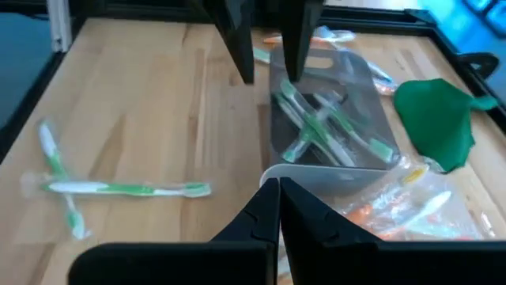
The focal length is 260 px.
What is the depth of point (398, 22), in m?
0.570
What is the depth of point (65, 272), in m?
0.243
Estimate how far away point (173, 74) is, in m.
0.422
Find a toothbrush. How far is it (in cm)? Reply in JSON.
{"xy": [190, 190], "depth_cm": 30.3}
